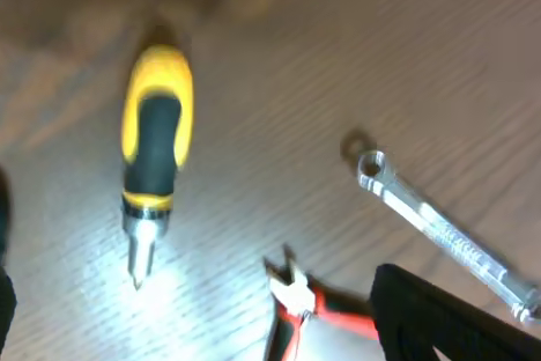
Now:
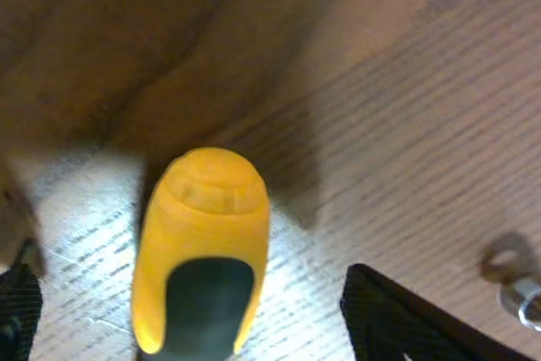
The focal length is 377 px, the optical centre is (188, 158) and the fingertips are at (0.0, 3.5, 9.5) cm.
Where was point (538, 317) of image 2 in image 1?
[369, 175]
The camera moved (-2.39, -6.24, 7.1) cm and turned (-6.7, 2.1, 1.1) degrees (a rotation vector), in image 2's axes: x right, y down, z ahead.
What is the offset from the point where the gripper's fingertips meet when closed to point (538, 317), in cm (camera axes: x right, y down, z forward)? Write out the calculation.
Match in image 1: (369, 175)
Lens distortion: small
Without the rotation = (369, 175) rotated by (6.7, -2.1, -1.1) degrees = (352, 128)
Parallax in y = 128 − 317 = -189 px
Pixels from centre = 128 − 158 = -30 px
Depth = (focal length × move down − pixels from centre × move ahead) / parallax = (377 × (-6.24) − (-30) × 7.1) / (-189) = (-2352.48 − (-213)) / (-189) = -2139.48 / (-189) = 11.3 cm
Right of the camera = (x − centre x) × depth / focal length = (538 − 188) × 11.3 / 377 = 10.5 cm
Down from the camera = (y − centre y) × depth / focal length = (317 − 158) × 11.3 / 377 = 4.8 cm
From the fingertips = (right, down, depth) − fingertips = (10.5, 4.8, 11.3) − (0.0, 3.5, 9.5) = (10.5, 1.3, 1.8) cm
Between the fingers? no
